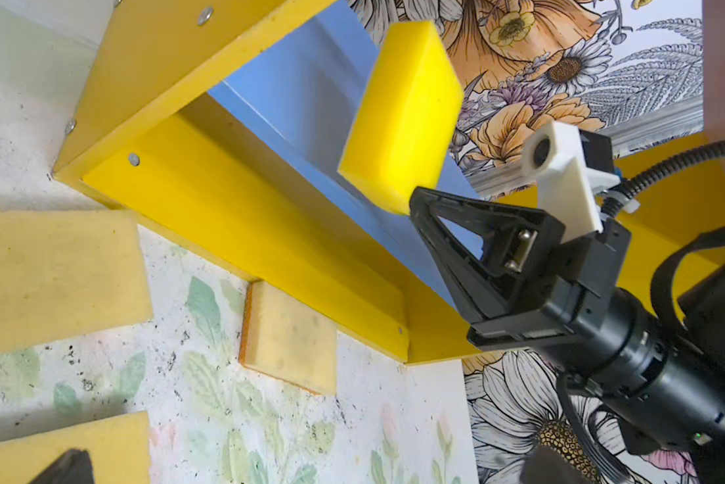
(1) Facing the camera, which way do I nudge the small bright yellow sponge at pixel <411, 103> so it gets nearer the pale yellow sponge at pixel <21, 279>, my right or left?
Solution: right
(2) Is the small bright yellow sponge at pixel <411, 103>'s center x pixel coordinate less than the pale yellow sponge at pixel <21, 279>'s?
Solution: no
